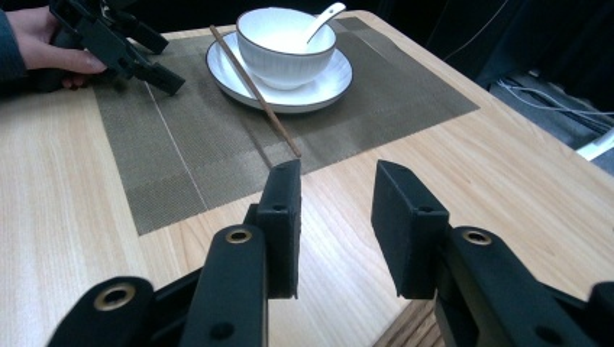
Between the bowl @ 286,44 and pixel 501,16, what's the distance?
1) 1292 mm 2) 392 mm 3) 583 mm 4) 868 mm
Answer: 1
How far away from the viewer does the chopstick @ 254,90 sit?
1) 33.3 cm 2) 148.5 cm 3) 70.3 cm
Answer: 1
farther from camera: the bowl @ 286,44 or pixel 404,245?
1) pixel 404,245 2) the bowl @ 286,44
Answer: 2
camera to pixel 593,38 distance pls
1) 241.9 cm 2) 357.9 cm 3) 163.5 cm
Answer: 3
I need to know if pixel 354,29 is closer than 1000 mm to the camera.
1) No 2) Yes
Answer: 2
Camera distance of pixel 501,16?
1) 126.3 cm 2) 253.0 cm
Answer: 1
